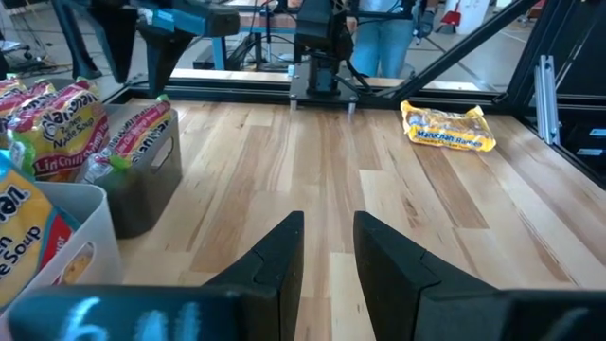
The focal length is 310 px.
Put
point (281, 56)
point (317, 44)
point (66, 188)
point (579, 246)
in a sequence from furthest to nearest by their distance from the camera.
point (281, 56), point (317, 44), point (579, 246), point (66, 188)

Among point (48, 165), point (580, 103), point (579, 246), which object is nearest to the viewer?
point (48, 165)

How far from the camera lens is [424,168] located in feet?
1.391

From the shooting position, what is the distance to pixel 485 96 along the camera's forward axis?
1.964 ft

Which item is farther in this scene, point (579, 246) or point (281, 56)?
point (281, 56)

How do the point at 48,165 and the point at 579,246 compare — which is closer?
the point at 48,165

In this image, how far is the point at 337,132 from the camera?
50.3cm

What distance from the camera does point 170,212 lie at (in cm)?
33.5

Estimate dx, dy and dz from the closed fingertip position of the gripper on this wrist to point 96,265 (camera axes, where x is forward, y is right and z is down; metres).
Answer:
(0.114, -0.164, 0.049)

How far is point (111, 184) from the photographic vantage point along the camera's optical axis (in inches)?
10.05

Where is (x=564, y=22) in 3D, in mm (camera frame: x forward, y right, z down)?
(485, 414, -241)

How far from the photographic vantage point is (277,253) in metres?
0.072

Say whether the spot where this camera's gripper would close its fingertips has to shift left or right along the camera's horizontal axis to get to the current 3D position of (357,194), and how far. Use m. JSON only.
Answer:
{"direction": "right", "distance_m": 0.053}

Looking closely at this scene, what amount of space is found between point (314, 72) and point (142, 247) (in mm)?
405

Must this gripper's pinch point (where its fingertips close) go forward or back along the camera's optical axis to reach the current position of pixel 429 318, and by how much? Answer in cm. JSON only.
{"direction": "back", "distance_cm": 5.3}

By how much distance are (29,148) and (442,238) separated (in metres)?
0.381

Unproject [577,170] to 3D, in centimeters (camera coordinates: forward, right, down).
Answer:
(43.2, 38.8, -0.5)

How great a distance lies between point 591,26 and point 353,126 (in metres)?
3.098

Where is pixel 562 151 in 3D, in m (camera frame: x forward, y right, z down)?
(0.476, 0.405, -0.035)

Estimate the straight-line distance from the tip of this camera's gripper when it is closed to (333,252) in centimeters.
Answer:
19.8

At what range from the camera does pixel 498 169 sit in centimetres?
42.8

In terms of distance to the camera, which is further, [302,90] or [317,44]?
[302,90]

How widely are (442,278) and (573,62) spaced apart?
3482mm

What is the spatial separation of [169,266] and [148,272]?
0.018 metres

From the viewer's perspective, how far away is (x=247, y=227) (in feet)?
1.052

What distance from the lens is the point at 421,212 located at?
35.0 cm

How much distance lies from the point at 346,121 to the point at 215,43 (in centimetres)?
125.7
